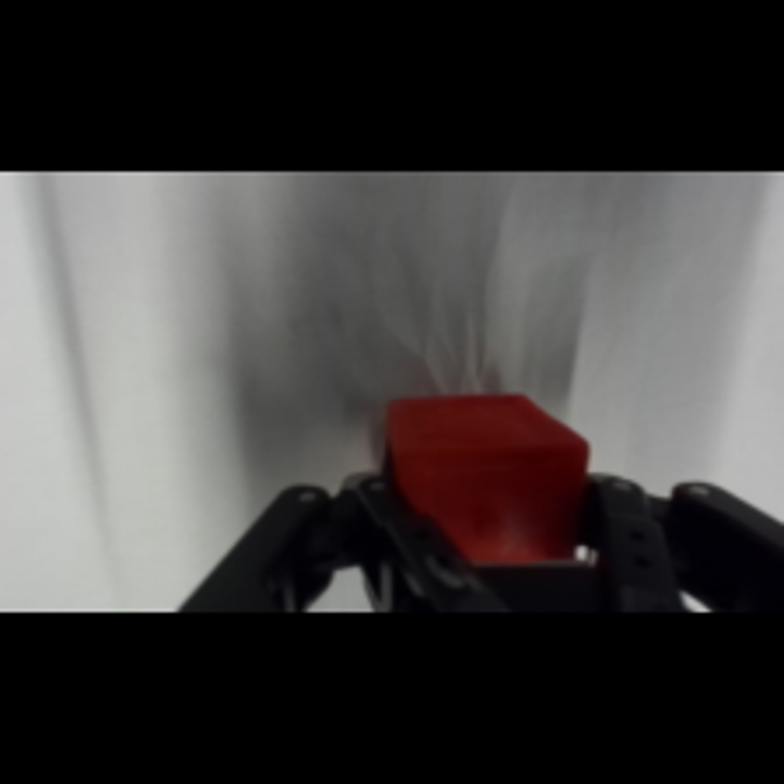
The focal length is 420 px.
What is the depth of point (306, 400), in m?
0.181
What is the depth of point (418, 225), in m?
0.167
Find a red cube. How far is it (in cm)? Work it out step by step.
Location: (481, 470)
Opposite edges: (390, 477), (586, 477)
Apparent span = 586 − 390 = 196 px
Real span ≈ 5.5 cm
Distance from the camera = focal length × real span ÷ apparent span = 420 × 5.5 ÷ 196 = 11.8 cm
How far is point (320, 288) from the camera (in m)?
0.170
